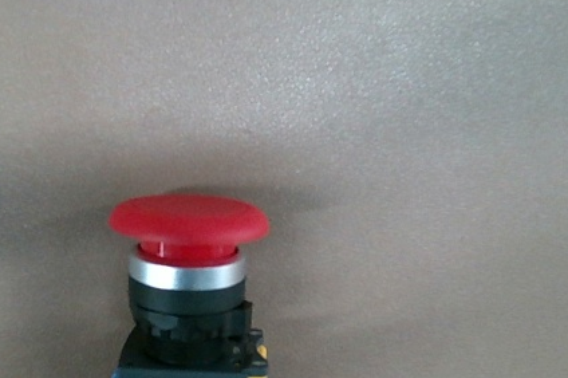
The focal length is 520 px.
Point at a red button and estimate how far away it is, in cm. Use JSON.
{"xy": [182, 229], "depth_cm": 12.1}
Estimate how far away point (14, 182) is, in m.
0.14
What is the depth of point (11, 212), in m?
0.14
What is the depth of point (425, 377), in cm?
15.5
